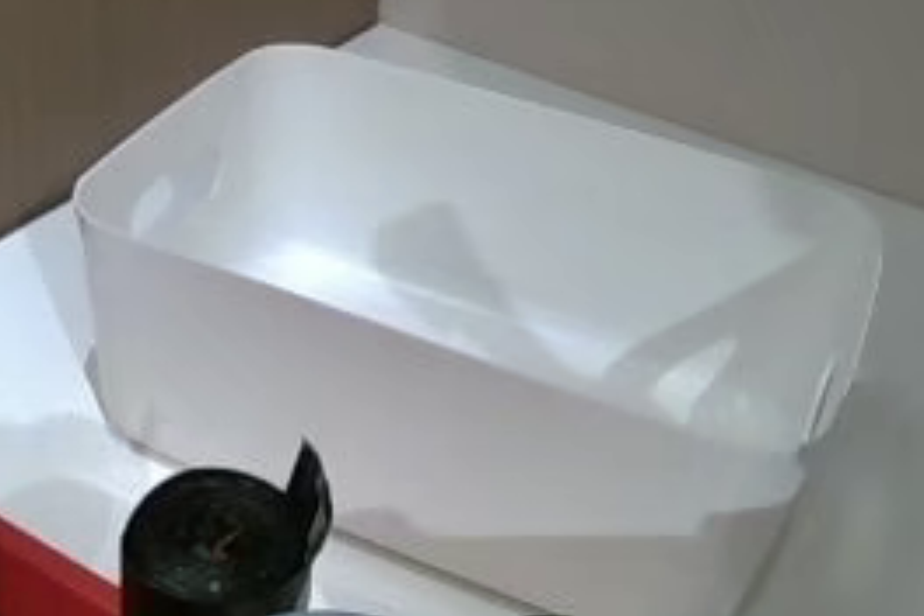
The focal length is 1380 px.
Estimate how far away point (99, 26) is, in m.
0.727
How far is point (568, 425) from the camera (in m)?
0.463
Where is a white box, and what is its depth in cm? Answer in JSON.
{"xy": [558, 341], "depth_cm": 67.0}
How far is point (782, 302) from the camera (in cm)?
61.5
